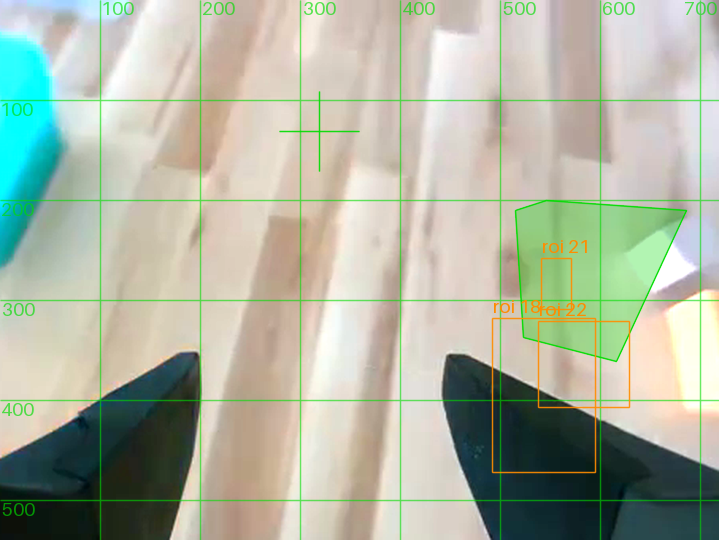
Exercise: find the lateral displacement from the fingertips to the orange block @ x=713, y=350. Right by 8.6 inches
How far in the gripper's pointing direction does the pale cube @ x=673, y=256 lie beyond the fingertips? 7.2 inches
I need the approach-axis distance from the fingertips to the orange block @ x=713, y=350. 5.8 inches
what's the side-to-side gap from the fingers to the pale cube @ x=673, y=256 Right by 8.3 inches
